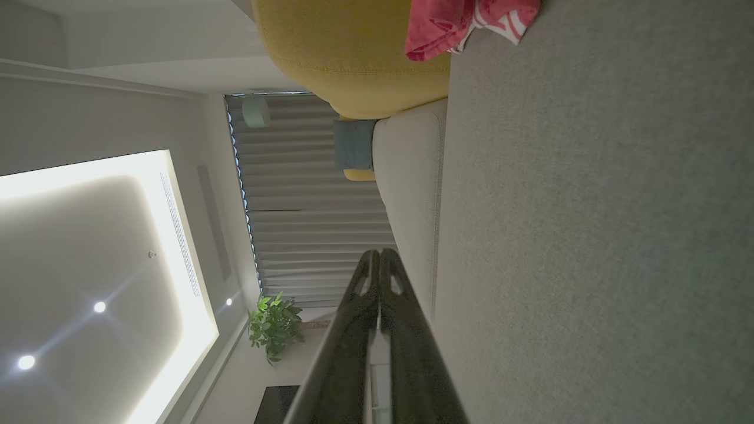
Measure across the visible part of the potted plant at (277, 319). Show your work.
Real size ≈ 66.8 cm
Opposite edges: (251, 342), (294, 306)
Size in the image = sqrt((294 - 251)^2 + (342 - 306)^2) = 56 px
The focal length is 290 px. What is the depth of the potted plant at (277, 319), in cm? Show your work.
Distance from the camera = focal length * real size / size in the image = 290 * 66.8 / 56 = 345.9 cm
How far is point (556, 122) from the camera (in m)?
0.161
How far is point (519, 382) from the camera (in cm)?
21.2
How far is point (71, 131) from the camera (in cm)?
183.1
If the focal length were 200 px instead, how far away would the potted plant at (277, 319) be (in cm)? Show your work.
Distance from the camera = focal length * real size / size in the image = 200 * 66.8 / 56 = 238.6 cm
